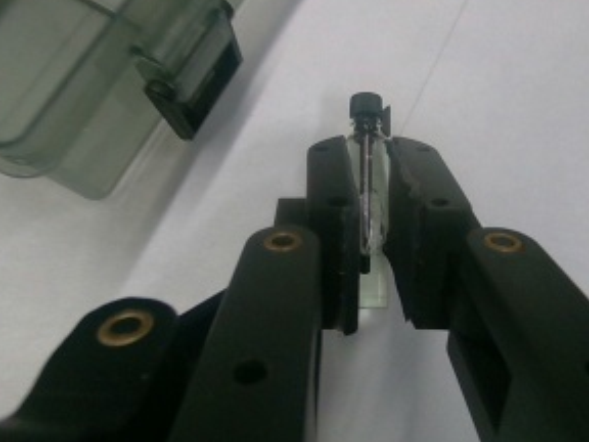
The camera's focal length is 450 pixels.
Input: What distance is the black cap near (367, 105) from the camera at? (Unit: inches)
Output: 4.2 in.
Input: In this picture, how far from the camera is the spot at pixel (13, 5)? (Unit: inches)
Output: 5.0 in.
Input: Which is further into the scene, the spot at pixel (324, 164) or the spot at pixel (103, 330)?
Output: The spot at pixel (324, 164).
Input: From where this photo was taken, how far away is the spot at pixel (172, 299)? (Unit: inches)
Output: 4.5 in.
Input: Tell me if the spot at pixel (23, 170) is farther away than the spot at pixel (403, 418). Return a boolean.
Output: False
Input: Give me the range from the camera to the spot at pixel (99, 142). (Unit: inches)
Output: 3.7 in.
